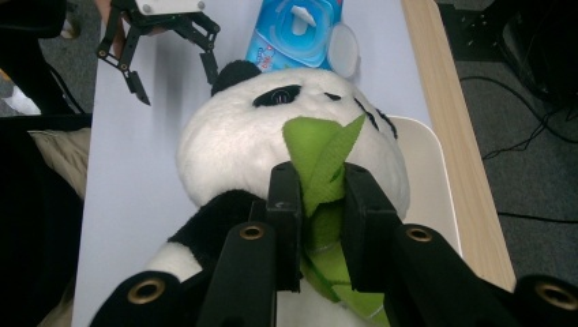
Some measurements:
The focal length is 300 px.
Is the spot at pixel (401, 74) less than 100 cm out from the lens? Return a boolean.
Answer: true
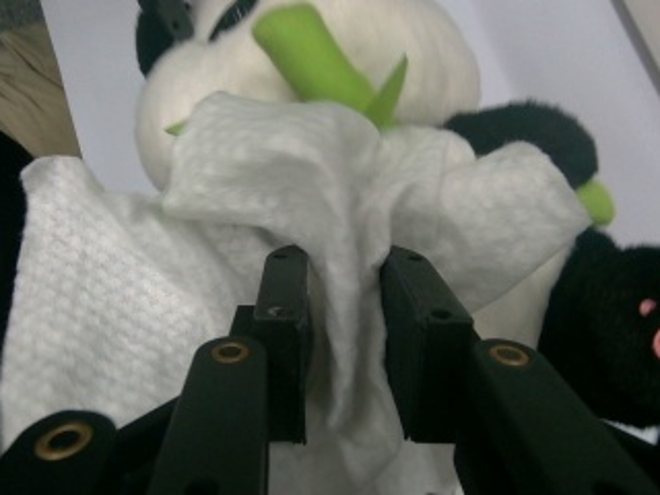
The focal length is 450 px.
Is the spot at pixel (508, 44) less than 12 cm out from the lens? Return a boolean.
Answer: false
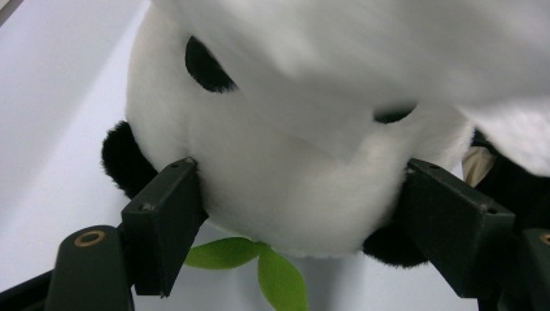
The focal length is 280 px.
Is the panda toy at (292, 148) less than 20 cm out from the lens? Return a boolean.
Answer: true
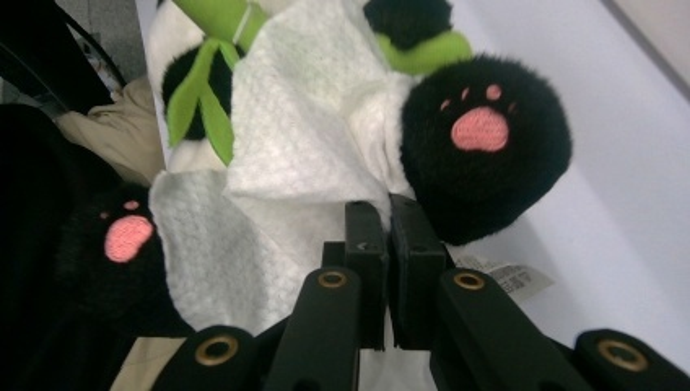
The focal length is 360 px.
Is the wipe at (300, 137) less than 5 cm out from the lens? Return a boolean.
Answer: false
